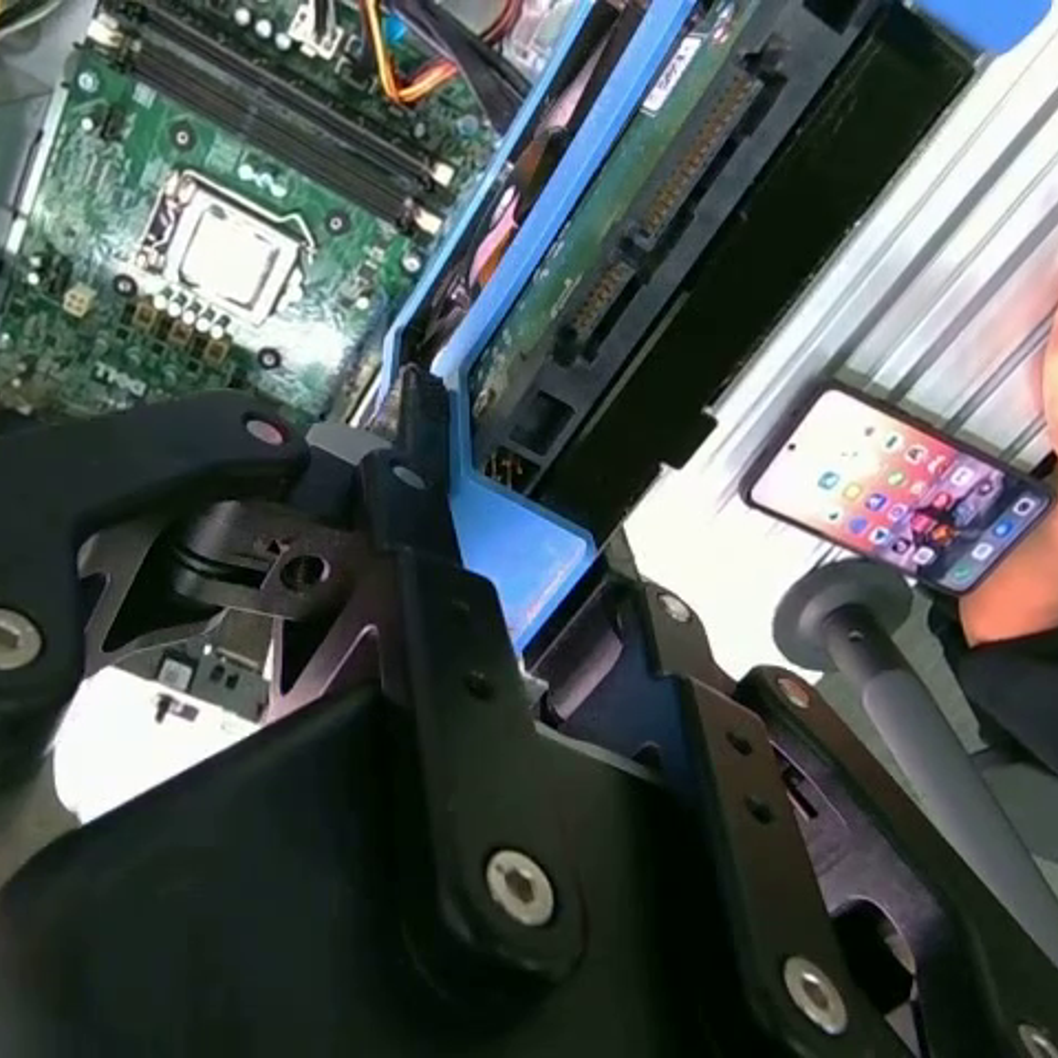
A gripper closing on the phone needs an opening of about 0.081 m.
The picture puts the phone at a depth of 0.463 m.
